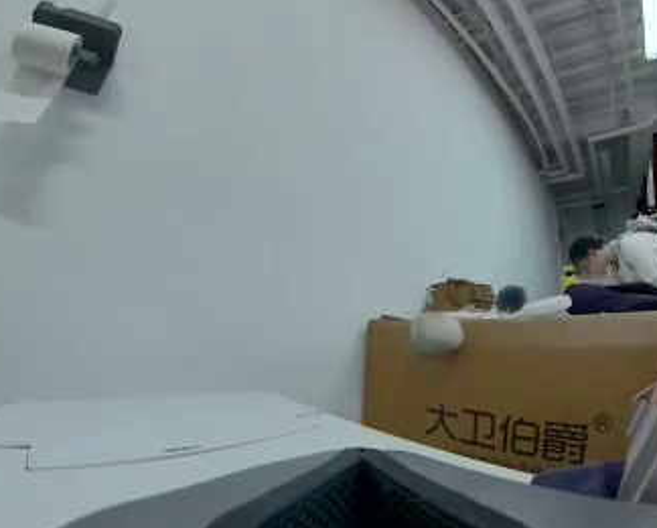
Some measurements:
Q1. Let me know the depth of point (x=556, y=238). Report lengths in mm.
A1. 2962 mm

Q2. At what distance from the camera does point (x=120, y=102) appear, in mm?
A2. 518 mm

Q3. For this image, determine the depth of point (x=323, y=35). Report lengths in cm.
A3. 90 cm

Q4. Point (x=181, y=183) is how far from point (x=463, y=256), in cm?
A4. 113 cm

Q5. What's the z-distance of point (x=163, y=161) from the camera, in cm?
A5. 56 cm

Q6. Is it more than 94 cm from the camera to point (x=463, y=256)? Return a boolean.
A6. true

